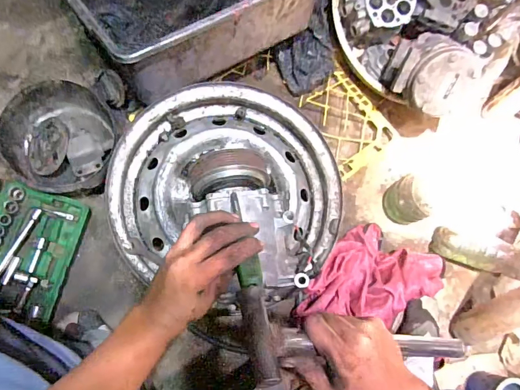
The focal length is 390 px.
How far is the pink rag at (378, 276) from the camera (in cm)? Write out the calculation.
Edge pixels: (336, 243), (436, 294)
Physical size: about 20.3 cm
Size in the image = sqrt((436 - 336)^2 + (294 - 243)^2) = 112 px
Distance = focal length * physical size / size in the image = 390 * 20.3 / 112 = 70.7 cm
